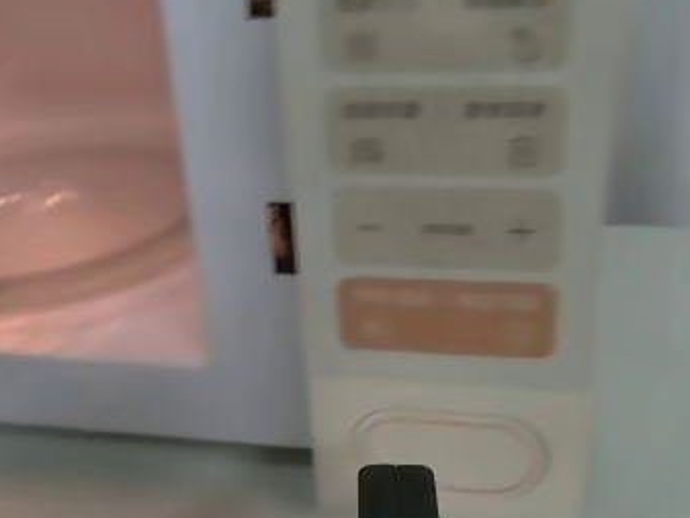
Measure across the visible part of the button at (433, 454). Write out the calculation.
Real span ≈ 5.6 cm
Opposite edges: (357, 454), (547, 454)
Span in pixels = 547 − 357 = 190 px
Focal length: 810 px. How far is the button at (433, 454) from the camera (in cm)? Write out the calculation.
Depth = focal length × real span / span in pixels = 810 × 5.6 / 190 = 23.9 cm
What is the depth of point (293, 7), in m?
0.193
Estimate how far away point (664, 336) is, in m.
0.363
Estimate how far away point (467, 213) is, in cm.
20.6
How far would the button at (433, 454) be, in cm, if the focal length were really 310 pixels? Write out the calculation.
Depth = focal length × real span / span in pixels = 310 × 5.6 / 190 = 9.1 cm
